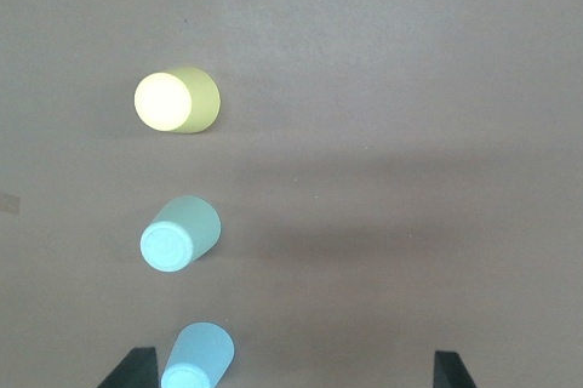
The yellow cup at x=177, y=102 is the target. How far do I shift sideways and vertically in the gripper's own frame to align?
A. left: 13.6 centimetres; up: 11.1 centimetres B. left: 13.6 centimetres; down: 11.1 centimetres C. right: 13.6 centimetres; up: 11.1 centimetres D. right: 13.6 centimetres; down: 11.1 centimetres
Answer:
A.
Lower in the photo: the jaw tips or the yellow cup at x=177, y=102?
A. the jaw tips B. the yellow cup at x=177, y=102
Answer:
A.
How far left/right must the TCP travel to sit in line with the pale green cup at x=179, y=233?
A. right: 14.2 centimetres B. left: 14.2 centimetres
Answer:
B.
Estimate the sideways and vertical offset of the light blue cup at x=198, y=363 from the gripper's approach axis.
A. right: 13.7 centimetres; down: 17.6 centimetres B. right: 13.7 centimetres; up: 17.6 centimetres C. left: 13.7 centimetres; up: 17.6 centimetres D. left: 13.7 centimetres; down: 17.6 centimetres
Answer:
D.
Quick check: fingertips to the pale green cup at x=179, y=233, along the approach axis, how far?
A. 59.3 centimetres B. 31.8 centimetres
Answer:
B.
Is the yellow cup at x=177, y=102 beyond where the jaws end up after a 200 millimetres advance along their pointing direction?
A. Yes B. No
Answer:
A.
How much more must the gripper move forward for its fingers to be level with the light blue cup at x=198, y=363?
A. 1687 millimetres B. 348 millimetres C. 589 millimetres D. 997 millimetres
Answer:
B.
